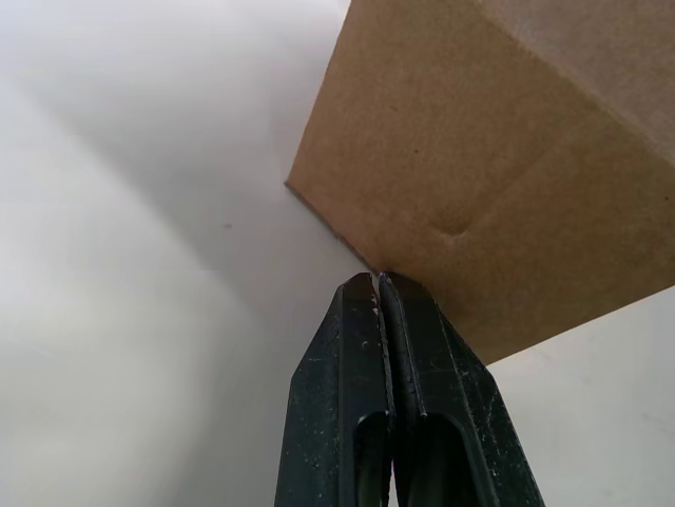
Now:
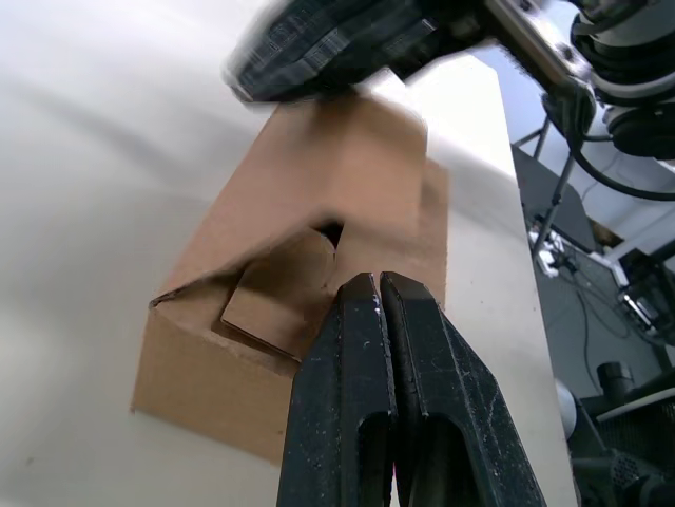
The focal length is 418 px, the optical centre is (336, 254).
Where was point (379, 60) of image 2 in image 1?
moved
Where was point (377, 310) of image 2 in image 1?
on the gripper
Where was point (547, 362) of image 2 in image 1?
out of view
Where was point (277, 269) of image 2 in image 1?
moved
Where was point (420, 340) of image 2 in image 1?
on the gripper
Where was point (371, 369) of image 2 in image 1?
on the gripper
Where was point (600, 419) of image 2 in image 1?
out of view
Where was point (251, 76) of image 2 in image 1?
moved
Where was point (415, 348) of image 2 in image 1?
on the gripper
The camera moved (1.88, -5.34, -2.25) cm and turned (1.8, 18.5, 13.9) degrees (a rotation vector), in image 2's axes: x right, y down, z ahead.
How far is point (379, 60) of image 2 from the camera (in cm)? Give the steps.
In image 1: it moved, so can't triangulate
Depth ≈ 11.5 cm
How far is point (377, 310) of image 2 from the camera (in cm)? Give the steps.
In image 1: it moves with the camera, so can't triangulate
Depth ≈ 7.5 cm
